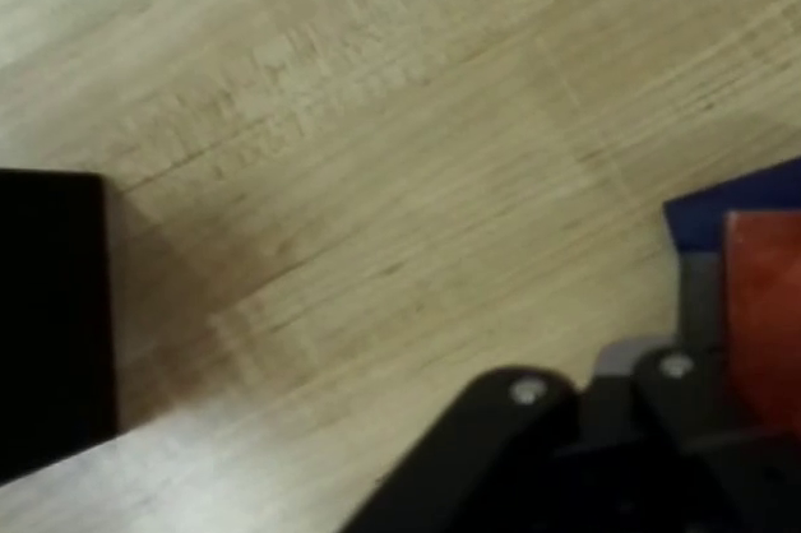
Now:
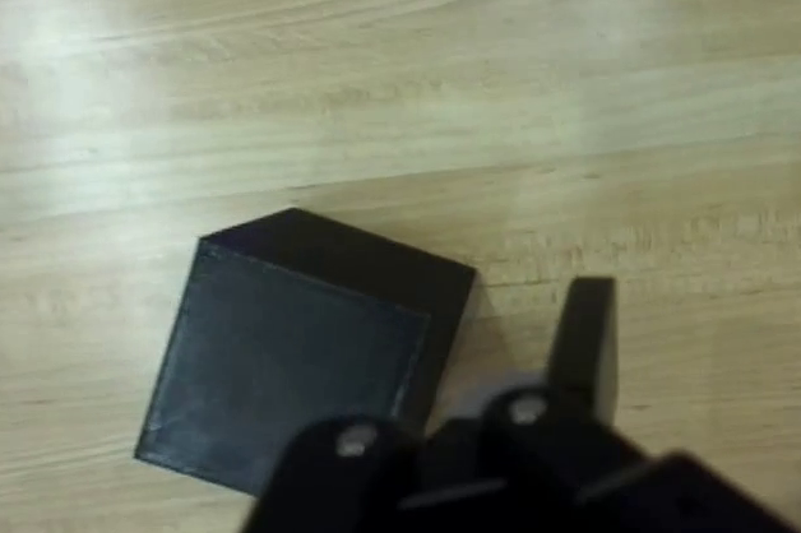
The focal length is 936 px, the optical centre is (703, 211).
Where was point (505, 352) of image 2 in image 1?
[184, 270]
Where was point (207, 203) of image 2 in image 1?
out of view
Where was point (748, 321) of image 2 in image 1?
[484, 96]
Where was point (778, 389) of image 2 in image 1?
[564, 170]
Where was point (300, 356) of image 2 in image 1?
out of view
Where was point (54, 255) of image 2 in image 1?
out of view
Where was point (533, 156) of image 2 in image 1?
out of view
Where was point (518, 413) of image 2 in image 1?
on the gripper
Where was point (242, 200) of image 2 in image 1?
out of view
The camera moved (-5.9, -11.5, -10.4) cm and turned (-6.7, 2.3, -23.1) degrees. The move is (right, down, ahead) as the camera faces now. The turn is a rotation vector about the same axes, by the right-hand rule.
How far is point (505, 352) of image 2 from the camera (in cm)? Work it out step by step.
Same point in image 1: (184, 270)
Lens distortion: small
Without the rotation = (184, 270) rotated by (6.7, -2.3, 23.1) degrees = (169, -60)
Disparity in y = -60 - 352 = -412 px
Pixels from centre = -60 - 211 = -271 px
Depth = (focal length * move down - pixels from centre * move ahead) / disparity = (936 * (-11.5) - (-271) * (-10.4)) / (-412) = (-10764 - 2818.4) / (-412) = -13582.4 / (-412) = 33.0 cm
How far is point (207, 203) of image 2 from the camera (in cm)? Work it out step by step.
Same point in image 1: out of view, so can't triangulate
Depth ~ 32.0 cm
